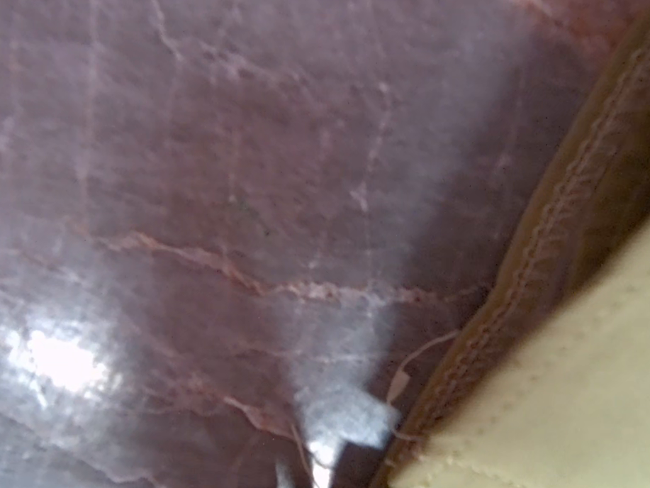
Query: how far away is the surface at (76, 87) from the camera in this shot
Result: 6.8 cm
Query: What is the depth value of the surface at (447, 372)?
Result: 9.1 cm
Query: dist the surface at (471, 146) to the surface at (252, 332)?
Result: 4.8 cm
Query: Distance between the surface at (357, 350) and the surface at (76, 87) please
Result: 6.2 cm
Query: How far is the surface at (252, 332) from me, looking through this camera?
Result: 8.4 cm
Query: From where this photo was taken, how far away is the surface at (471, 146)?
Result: 8.2 cm
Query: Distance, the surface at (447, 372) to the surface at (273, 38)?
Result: 6.2 cm
